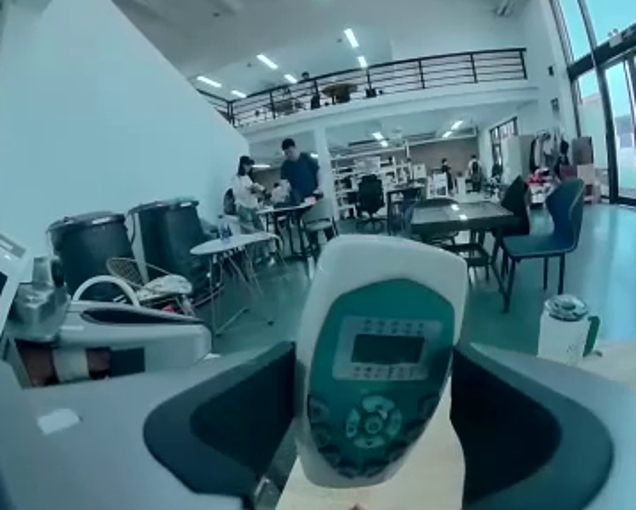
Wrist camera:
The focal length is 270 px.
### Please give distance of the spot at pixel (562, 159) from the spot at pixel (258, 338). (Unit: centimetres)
About 542.5 centimetres.

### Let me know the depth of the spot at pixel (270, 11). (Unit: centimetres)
About 477.6 centimetres.

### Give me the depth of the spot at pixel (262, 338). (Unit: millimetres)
About 1915 millimetres.

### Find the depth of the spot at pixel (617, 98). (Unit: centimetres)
About 199.9 centimetres.

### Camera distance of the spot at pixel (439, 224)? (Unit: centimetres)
About 138.8 centimetres.

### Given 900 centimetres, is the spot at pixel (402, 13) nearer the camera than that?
Yes.

